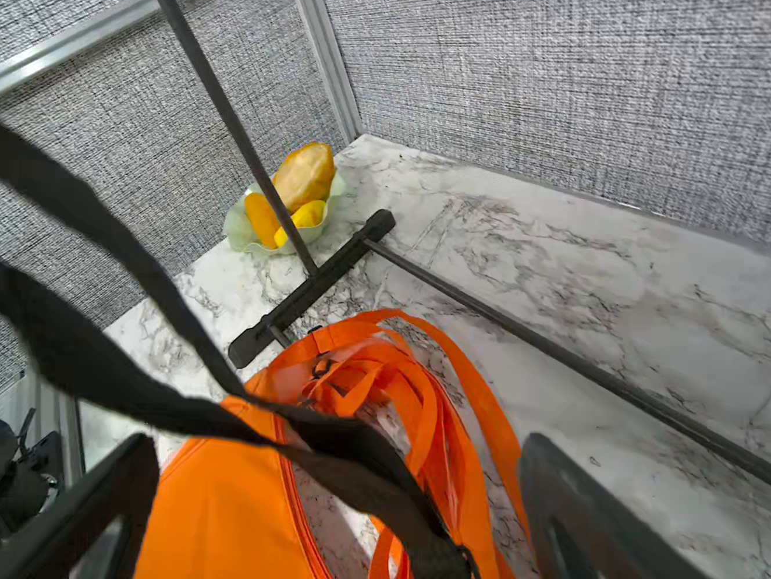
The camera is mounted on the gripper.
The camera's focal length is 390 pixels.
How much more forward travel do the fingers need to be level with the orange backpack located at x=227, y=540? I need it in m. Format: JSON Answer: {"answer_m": 0.122}
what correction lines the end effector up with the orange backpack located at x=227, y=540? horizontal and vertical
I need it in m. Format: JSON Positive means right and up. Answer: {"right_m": -0.095, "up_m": -0.264}
